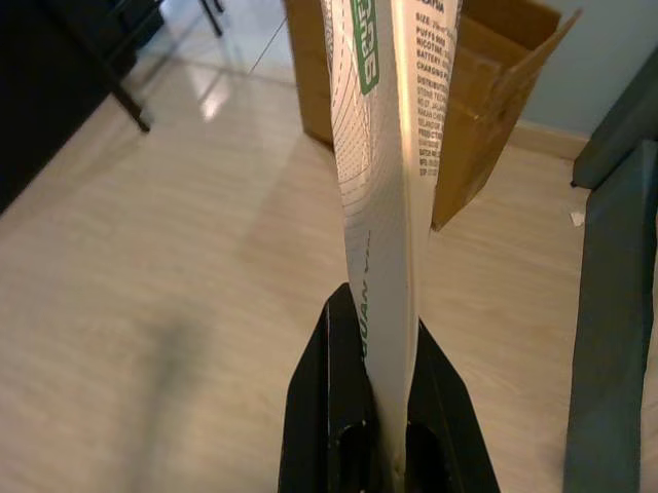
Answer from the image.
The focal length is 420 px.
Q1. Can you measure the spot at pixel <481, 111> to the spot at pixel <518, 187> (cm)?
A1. 42.0 centimetres

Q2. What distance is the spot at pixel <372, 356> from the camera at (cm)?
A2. 6.9 centimetres

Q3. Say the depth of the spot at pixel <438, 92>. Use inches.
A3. 2.6 inches

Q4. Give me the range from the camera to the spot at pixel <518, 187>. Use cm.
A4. 94.9 centimetres

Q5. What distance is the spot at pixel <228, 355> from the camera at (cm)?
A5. 79.2 centimetres

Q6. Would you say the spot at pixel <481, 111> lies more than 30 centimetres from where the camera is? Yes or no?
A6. yes

